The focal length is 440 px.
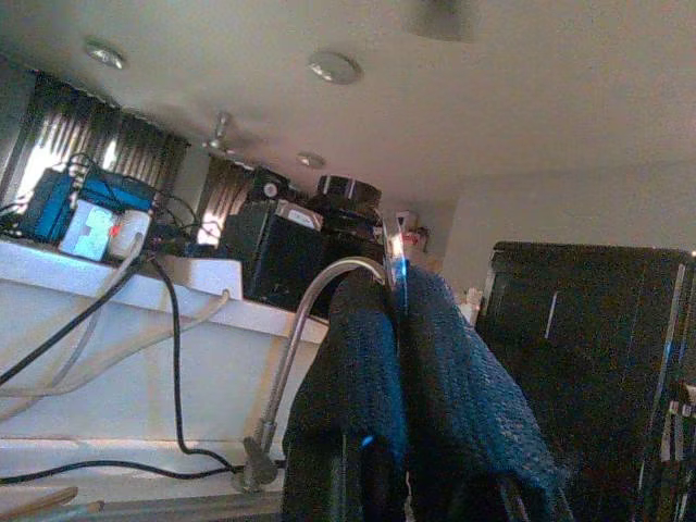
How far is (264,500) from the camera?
558mm

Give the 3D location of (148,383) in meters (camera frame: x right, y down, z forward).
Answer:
(-0.245, 0.146, 0.525)

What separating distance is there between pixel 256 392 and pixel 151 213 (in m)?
0.28

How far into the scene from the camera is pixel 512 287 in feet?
2.32

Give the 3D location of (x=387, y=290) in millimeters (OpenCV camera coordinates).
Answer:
(7, 6, 86)

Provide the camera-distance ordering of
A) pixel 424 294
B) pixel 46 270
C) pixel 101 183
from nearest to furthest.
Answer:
pixel 424 294
pixel 46 270
pixel 101 183

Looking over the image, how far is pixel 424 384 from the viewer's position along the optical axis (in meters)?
0.07

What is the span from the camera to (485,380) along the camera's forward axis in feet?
0.21

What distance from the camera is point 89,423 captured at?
491 millimetres

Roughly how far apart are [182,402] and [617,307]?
58.0cm

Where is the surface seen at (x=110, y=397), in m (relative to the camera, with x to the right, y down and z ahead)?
(-0.277, 0.156, 0.500)

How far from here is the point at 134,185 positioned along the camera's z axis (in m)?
0.54

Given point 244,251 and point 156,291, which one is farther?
point 244,251

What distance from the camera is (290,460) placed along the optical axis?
0.06 meters

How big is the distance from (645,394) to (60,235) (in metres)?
0.72

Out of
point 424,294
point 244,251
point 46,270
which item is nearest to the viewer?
point 424,294

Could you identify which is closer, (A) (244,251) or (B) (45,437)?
(B) (45,437)

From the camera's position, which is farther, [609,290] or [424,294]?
[609,290]

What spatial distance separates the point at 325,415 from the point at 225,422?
595 mm

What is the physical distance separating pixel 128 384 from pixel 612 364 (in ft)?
1.98

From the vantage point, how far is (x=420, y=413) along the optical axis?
64 millimetres

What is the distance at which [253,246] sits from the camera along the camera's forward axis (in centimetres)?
71.4

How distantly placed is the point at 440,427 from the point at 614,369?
0.61 meters
